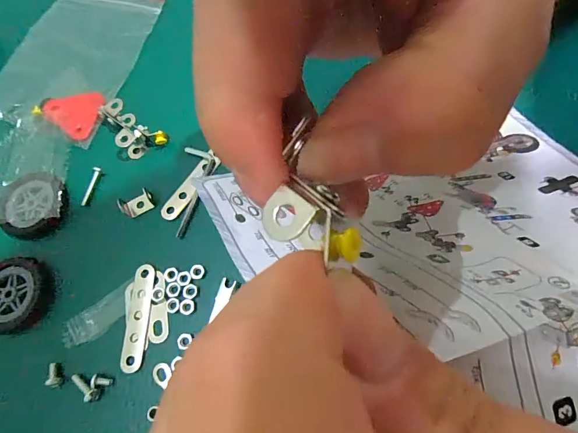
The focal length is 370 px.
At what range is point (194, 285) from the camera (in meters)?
0.18

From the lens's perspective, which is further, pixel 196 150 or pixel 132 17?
pixel 132 17

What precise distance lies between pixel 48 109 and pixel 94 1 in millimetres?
94

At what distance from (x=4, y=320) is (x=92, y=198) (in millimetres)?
71

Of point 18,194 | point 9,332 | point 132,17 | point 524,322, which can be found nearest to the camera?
point 524,322

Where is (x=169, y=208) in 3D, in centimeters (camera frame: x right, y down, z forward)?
(-6.3, -0.4, 19.4)

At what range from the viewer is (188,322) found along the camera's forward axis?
17.2 centimetres

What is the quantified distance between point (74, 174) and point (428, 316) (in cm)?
20.2

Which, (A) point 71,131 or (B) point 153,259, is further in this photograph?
(A) point 71,131

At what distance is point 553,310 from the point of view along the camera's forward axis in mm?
91

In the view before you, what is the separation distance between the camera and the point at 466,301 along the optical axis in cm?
9.0

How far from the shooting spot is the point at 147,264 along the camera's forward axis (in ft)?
0.61

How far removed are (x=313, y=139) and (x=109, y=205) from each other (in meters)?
0.16

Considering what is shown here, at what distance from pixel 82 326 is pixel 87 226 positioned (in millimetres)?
53

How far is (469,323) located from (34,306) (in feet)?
0.64

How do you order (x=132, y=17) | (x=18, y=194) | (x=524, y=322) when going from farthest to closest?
(x=132, y=17), (x=18, y=194), (x=524, y=322)

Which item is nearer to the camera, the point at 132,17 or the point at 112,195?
the point at 112,195

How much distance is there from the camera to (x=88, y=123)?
21.6cm

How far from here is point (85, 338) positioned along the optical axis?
0.17 metres

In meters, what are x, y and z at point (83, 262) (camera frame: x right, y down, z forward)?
(-0.106, 0.024, 0.191)

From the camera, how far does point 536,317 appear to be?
0.09 metres

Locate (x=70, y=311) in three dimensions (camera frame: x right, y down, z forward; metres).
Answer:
(-0.107, 0.047, 0.180)

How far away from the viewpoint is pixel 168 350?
0.17 meters
